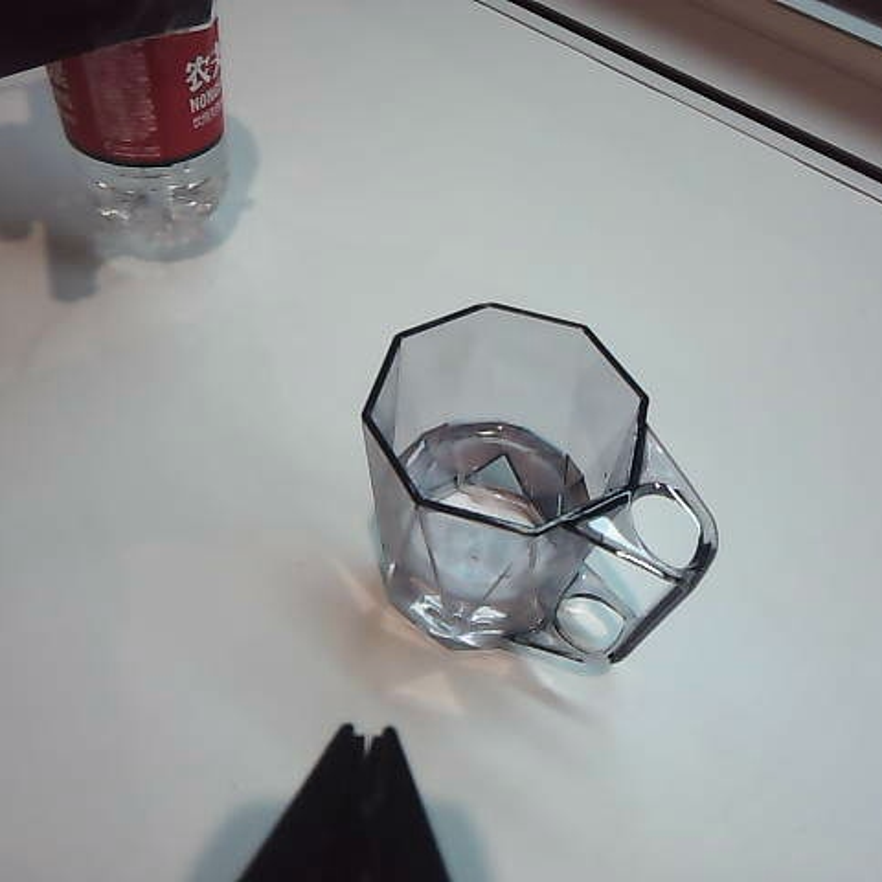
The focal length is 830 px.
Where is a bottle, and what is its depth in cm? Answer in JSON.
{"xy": [138, 101], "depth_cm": 30.2}
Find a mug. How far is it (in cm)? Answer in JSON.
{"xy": [515, 451], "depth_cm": 29.9}
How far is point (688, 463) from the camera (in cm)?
34.8
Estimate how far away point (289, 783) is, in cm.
26.4
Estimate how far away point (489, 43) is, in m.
0.523
